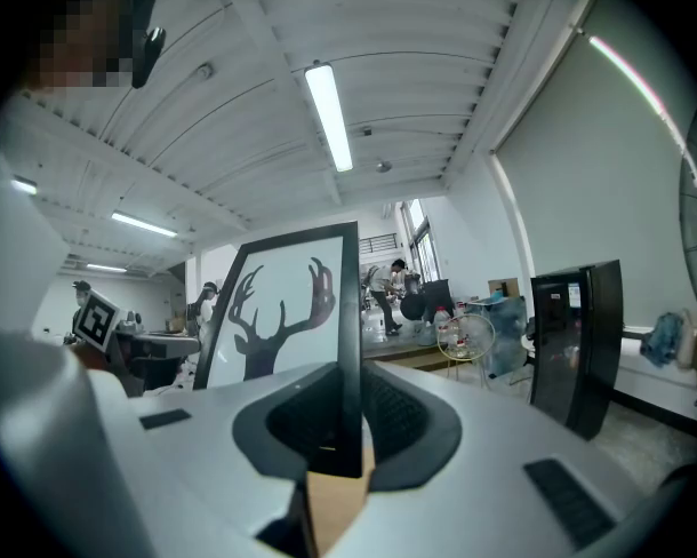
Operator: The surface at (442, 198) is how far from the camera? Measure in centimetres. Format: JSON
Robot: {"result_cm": 298.7}
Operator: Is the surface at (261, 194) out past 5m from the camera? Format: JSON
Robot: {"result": false}
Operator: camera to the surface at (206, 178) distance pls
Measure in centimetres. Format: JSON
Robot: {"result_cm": 172.8}
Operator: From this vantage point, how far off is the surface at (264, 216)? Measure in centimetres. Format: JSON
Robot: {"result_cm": 309.6}
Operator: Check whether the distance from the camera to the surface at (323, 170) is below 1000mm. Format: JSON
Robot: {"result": false}
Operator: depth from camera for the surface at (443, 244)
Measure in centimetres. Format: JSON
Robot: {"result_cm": 341.7}
